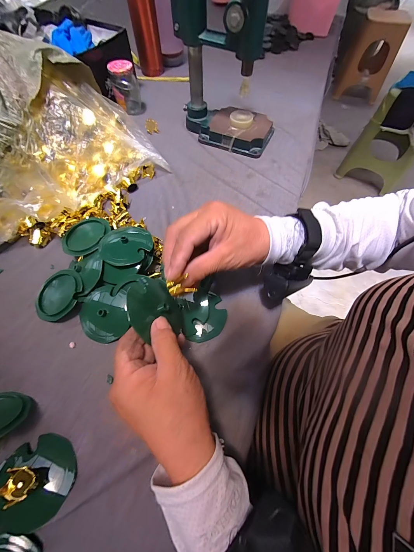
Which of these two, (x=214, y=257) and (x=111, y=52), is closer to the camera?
(x=214, y=257)

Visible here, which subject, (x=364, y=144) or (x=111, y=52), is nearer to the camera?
(x=111, y=52)

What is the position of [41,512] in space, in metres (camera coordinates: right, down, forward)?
(-0.186, 0.267, 0.260)

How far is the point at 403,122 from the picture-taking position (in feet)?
3.745

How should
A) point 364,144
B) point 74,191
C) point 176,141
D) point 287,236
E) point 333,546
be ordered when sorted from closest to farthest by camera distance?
point 333,546, point 287,236, point 74,191, point 176,141, point 364,144

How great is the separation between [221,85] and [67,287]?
71.5 cm

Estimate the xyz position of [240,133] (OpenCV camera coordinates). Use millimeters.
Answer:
(73, -312, 506)

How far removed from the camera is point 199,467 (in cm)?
16.4

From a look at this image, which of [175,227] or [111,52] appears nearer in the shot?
[175,227]

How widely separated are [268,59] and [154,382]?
1037 millimetres

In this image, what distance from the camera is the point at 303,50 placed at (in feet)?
2.689

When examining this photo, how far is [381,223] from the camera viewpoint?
286mm

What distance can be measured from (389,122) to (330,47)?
57.6 cm

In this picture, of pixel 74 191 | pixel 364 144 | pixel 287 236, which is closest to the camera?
pixel 287 236

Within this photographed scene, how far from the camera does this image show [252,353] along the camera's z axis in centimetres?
30.4

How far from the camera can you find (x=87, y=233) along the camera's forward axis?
360 mm

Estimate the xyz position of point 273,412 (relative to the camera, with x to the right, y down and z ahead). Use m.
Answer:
(0.087, 0.178, 0.303)

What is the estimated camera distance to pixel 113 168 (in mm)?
438

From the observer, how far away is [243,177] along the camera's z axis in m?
0.480

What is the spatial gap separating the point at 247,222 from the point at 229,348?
166 mm

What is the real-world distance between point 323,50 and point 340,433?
45.32 inches

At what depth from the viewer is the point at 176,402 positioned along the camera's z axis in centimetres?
17.9

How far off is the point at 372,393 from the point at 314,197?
64.07 inches
